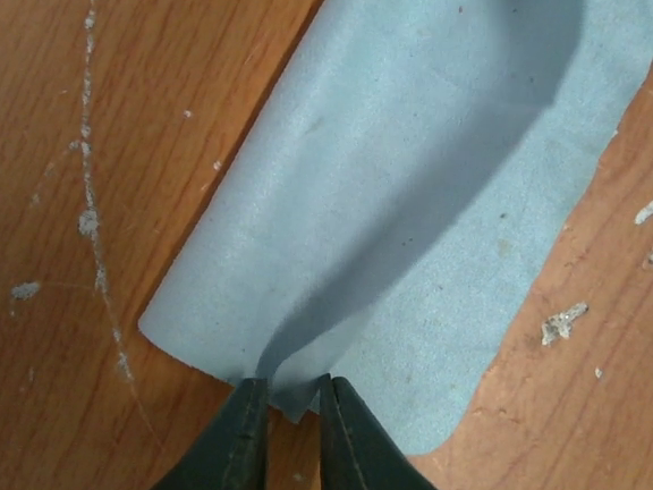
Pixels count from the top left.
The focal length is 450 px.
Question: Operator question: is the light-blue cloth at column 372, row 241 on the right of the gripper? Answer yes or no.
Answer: Yes

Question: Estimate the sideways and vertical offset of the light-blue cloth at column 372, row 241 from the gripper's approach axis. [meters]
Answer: right: 0.018, up: 0.030

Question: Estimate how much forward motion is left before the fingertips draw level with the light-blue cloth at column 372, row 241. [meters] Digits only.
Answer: 0.020

